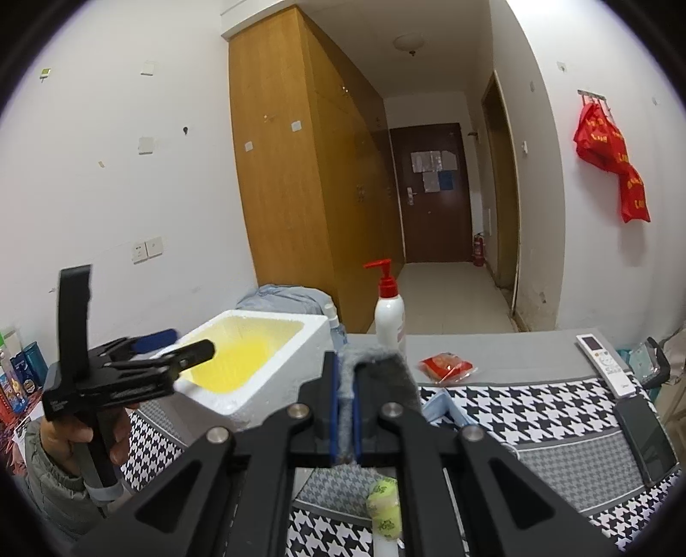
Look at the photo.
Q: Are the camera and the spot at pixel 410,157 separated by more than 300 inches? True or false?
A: false
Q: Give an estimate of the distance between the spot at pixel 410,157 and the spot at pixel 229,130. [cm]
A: approx. 269.3 centimetres
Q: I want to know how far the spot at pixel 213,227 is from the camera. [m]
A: approx. 1.353 metres
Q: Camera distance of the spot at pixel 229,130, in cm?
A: approx. 136.0 centimetres
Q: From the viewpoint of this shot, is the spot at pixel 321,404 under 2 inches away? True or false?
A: false
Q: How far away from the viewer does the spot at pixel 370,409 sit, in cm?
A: approx. 8.3 centimetres
